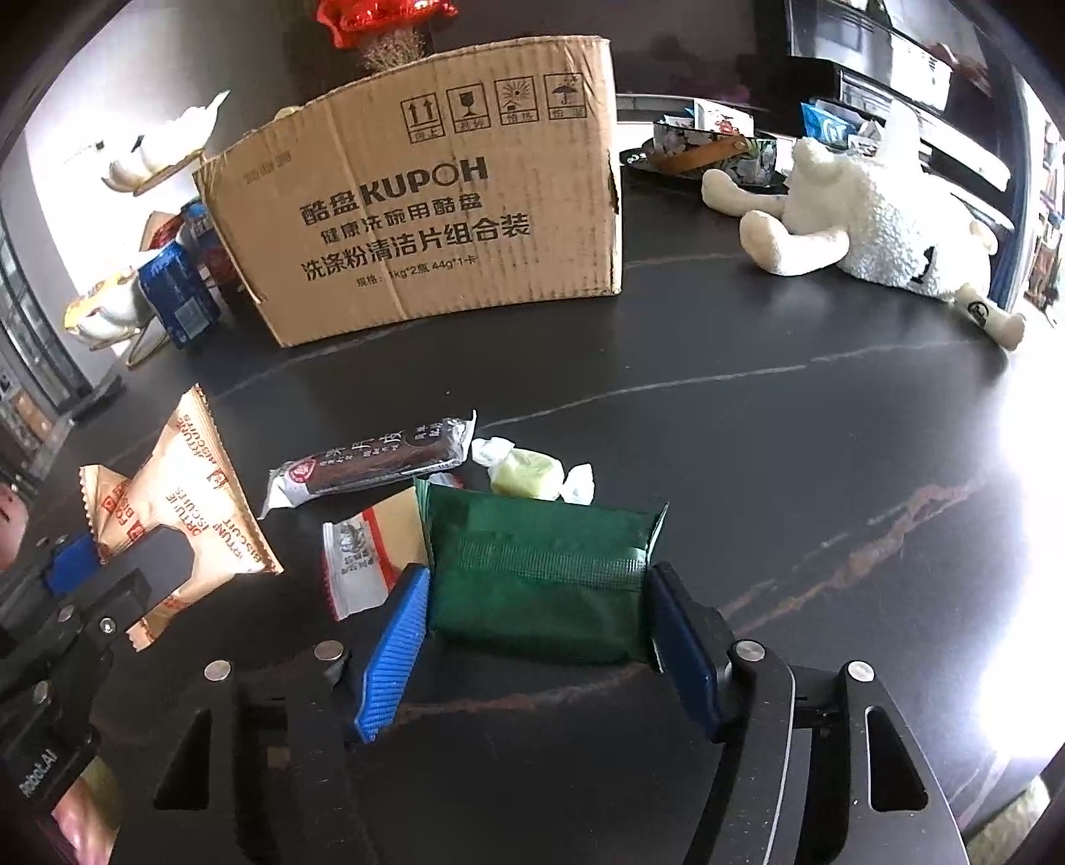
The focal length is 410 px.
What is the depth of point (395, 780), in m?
0.095
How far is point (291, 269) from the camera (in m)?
0.194
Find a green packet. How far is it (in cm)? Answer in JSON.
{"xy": [530, 577], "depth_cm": 11.7}
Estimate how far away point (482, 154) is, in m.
0.152
